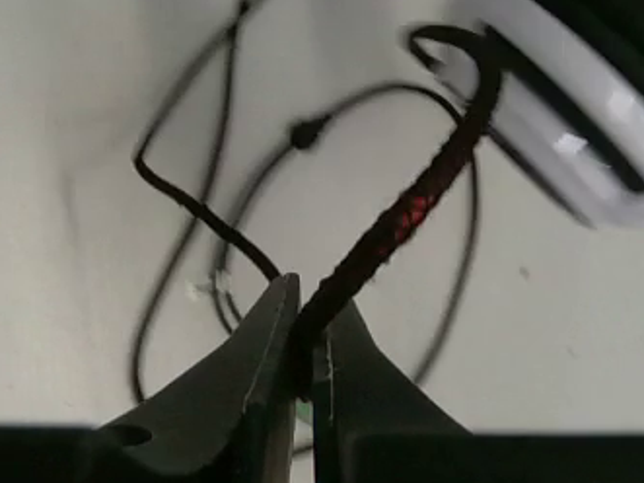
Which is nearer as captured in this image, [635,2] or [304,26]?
[635,2]

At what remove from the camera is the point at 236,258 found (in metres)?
0.398

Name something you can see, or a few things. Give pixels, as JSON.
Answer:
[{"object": "dark braided cord", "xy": [399, 219]}]

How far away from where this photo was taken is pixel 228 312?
397 millimetres

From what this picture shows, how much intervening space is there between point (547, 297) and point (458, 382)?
9.1 cm

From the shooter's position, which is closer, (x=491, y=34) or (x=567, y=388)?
(x=491, y=34)

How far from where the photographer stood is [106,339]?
36.8 centimetres

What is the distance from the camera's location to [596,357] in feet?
1.759

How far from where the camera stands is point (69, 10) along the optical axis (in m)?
0.352

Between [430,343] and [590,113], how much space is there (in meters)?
0.286

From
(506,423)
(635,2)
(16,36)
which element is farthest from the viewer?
(506,423)

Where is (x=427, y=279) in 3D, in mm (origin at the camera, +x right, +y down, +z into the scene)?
(64, 23, 461)

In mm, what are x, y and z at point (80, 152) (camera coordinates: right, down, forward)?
(-113, -42, 358)

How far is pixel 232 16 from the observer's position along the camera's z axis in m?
0.392

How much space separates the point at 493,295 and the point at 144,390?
0.227 metres

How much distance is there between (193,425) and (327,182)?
13.77 inches

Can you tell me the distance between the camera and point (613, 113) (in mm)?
190

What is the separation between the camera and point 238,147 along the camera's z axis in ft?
1.302
